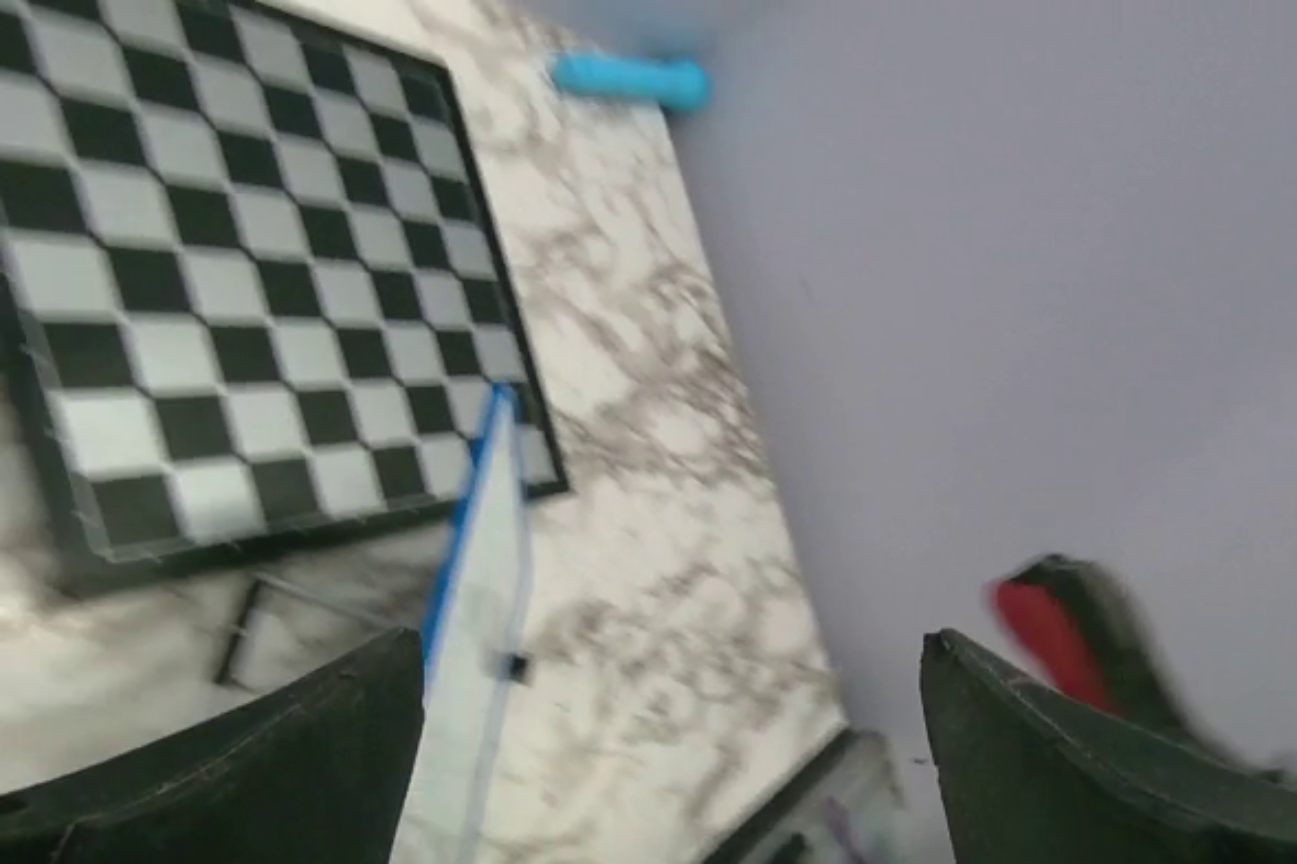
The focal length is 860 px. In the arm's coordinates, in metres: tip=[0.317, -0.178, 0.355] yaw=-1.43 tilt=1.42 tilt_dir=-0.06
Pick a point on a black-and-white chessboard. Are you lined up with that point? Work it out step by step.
Black-and-white chessboard: pixel (260, 319)
Spot straight below the gripper: (28, 807)
Gap right in the image ≈ 0.030 m
Gap up in the image ≈ 0.246 m
Image right, in the arm's axes = (cos(yaw), sin(yaw)) = (cos(-1.43), sin(-1.43)) = (0.140, -0.990)
Image up, in the arm's axes = (-sin(yaw), cos(yaw)) = (0.990, 0.140)
Move = gap right · image right + gap up · image up = 0.030 · (0.140, -0.990) + 0.246 · (0.990, 0.140) = (0.248, 0.005) m
Target = tip + move = (0.317, -0.178) + (0.248, 0.005) = (0.565, -0.173) m
Distance to move = √(0.248² + 0.005²) = 0.248 m
Lined up (within 0.02 m)? 0.248 ≥ 0.02, so no
